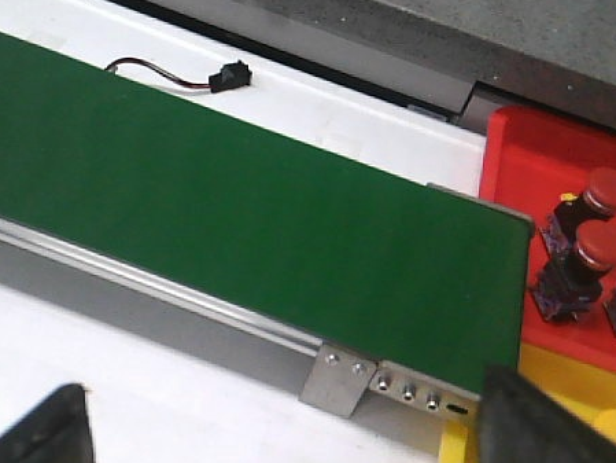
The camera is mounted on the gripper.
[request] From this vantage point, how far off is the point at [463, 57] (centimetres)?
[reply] 57.7 centimetres
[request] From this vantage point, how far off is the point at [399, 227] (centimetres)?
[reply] 44.3 centimetres
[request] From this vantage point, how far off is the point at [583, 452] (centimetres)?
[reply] 8.6 centimetres
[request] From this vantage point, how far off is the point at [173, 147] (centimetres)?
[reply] 44.9 centimetres
